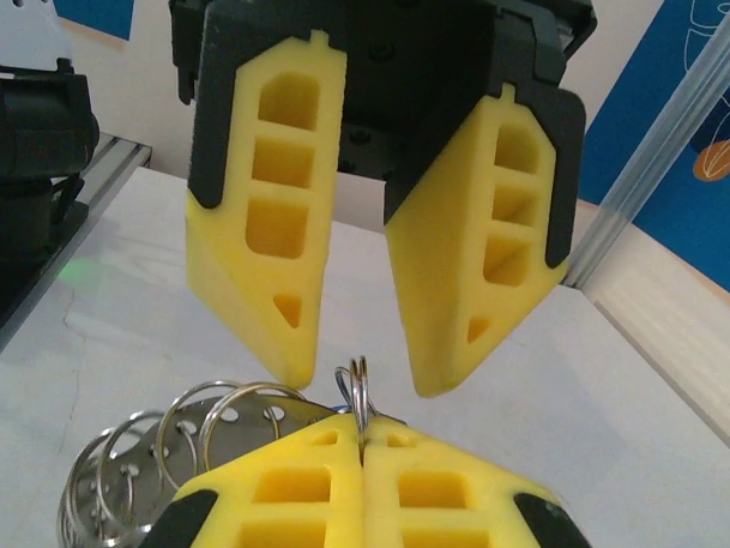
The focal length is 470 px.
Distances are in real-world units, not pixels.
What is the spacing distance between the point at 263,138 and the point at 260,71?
0.50 inches

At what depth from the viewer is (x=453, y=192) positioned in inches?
4.10

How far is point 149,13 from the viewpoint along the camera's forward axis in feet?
1.807

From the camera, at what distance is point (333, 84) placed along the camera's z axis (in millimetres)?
89

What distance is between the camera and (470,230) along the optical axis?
0.314ft

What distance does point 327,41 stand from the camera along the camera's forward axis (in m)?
0.091

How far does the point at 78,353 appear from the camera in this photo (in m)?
0.310

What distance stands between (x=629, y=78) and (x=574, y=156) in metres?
0.721

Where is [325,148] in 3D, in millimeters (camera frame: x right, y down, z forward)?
(-7, -23, 87)

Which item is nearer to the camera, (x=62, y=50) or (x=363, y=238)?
(x=62, y=50)

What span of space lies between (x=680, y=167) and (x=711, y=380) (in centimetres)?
32.5

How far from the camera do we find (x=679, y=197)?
0.712 meters

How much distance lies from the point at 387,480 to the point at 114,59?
0.663m

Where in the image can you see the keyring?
[357, 381]

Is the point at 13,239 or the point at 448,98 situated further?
the point at 13,239

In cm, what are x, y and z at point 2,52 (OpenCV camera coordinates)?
(-21.4, -13.1, 27.1)

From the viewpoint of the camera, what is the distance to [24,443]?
0.816ft

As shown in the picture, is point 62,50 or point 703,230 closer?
point 62,50
